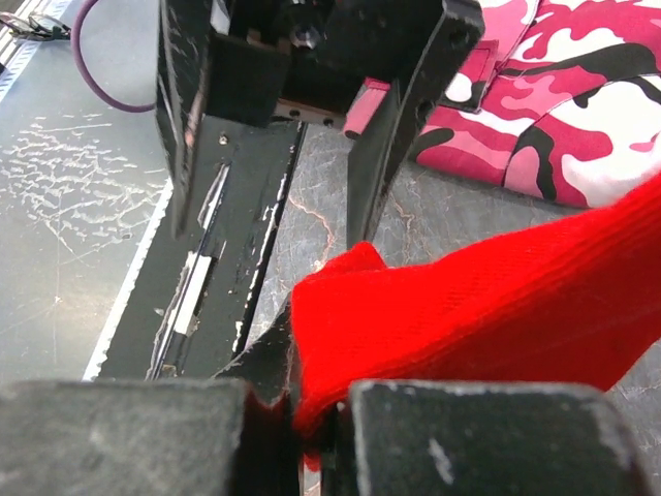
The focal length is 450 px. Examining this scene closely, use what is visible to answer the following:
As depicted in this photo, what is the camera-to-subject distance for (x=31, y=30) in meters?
0.650

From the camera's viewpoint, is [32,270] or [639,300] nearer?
[639,300]

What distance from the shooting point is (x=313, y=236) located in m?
0.373

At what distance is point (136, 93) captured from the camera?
0.533 meters

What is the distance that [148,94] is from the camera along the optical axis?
52.7 centimetres

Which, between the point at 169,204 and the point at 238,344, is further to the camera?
the point at 169,204

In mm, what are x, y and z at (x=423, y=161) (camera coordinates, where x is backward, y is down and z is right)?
(-367, -70, 76)

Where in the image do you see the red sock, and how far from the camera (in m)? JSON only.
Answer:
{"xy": [522, 300], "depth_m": 0.070}

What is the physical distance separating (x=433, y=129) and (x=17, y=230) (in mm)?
434

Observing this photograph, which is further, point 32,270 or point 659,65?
point 32,270

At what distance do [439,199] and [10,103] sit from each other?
0.593 metres

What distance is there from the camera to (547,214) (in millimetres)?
333

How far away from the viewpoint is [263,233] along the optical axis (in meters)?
0.386

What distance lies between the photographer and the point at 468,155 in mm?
346

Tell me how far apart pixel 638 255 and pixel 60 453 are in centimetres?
7.5

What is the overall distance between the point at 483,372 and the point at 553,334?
1.4 cm

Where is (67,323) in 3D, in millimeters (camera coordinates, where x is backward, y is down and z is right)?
(-385, 67, -232)

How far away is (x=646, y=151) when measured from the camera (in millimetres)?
298
